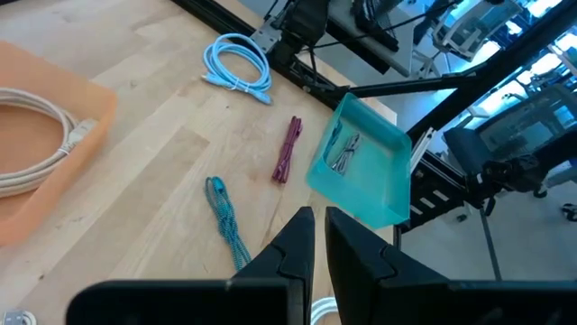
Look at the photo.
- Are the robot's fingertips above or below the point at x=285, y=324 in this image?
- above
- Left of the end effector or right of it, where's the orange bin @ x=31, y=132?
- left
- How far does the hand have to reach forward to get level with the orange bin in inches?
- approx. 9.2 inches
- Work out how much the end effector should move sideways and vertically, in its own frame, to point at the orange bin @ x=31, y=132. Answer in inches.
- 12.4 inches to the left / 0.9 inches down
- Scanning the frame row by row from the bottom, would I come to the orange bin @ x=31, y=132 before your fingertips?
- no
